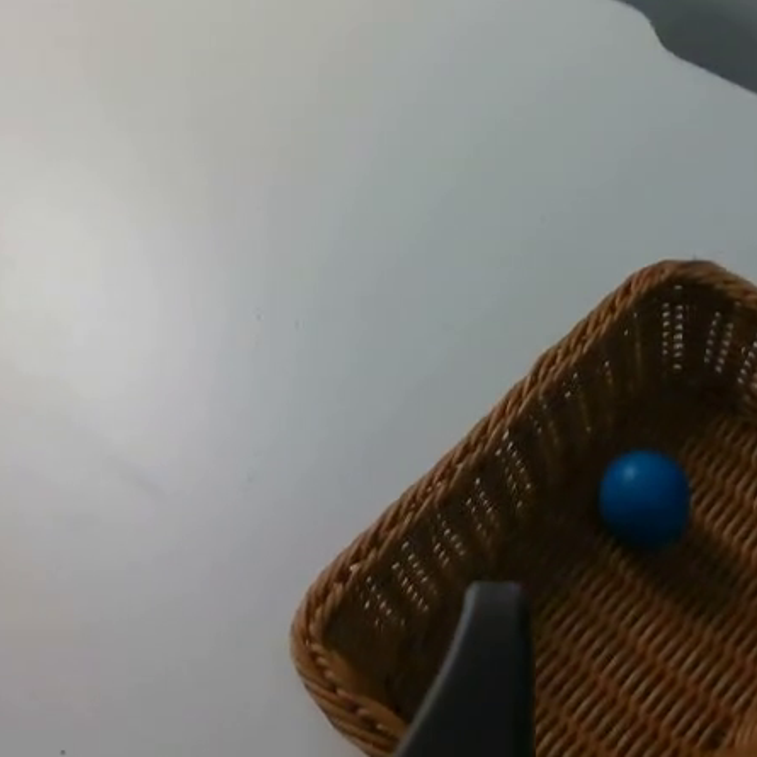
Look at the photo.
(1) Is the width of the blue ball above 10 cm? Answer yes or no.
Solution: No.
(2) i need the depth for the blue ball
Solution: About 47.8 cm.
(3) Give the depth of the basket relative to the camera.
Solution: About 47.8 cm.
